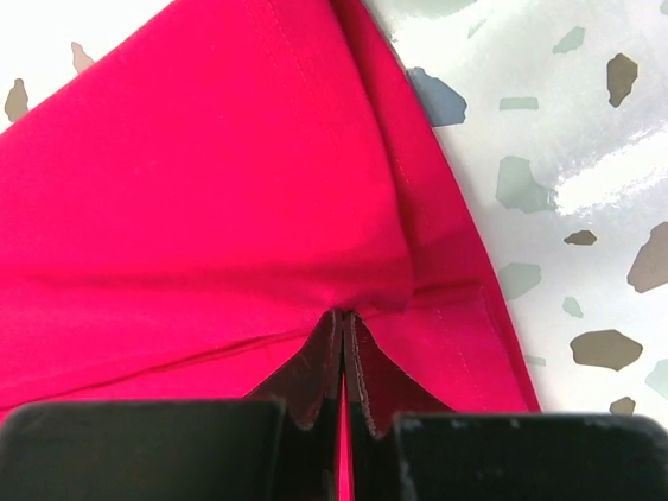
What's the range from the camera to the spot at pixel (44, 289), in inches?
7.4

Need the closer of the spot at pixel (502, 178) and the spot at pixel (255, 323) to the camera.
spot at pixel (502, 178)

Can you tell me which is farther away, the spot at pixel (29, 29) or the spot at pixel (422, 73)?
spot at pixel (29, 29)

Straight-line distance, the spot at pixel (170, 334) to the spot at pixel (44, 289), in inches?
2.2

Tell me how far into the scene the spot at pixel (170, 334) sits, measured from the camera. (in inches)
7.2

